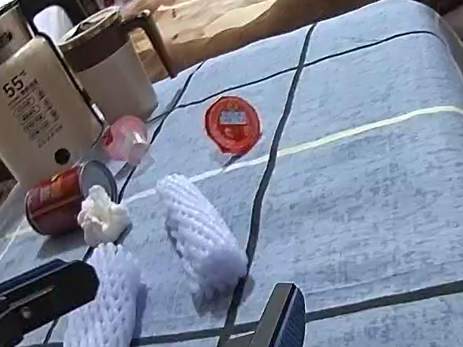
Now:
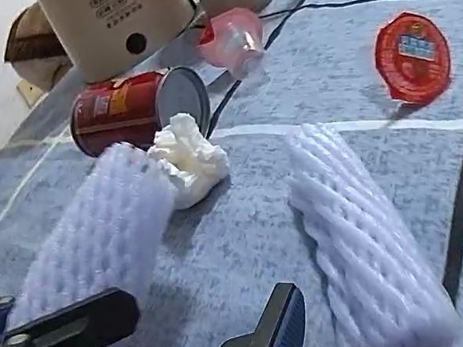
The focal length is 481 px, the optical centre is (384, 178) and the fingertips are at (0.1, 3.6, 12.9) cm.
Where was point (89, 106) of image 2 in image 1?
[36, 197]
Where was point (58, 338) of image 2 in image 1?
[28, 298]
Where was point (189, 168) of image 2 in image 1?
[104, 219]
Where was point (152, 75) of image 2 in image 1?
[75, 169]
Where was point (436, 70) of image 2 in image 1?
[249, 129]
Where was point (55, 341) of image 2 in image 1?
[26, 301]
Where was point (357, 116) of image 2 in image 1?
[205, 170]
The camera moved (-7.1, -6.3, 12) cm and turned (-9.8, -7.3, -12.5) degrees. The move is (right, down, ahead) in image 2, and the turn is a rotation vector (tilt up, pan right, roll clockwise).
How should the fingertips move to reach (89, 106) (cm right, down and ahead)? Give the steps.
Match in image 1: (36, 197)
Lens distortion: too large to triangulate
Depth ≈ 25.5 cm
Right of the camera ≈ -18.3 cm
Down from the camera ≈ -4.5 cm
From the fingertips = (right, down, depth) - fingertips = (-18.3, -4.5, 25.5) - (0.1, 3.6, 12.9) = (-18.4, -8.1, 12.6) cm
Between the fingers? no
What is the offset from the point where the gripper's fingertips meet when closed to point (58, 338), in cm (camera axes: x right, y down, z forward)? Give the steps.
Match in image 1: (28, 298)
Lens distortion: too large to triangulate
Depth ≈ 12.2 cm
Right of the camera ≈ -10.5 cm
Down from the camera ≈ 5.1 cm
From the fingertips = (right, down, depth) - fingertips = (-10.5, 5.1, 12.2) - (0.1, 3.6, 12.9) = (-10.6, 1.5, -0.7) cm
Between the fingers? no
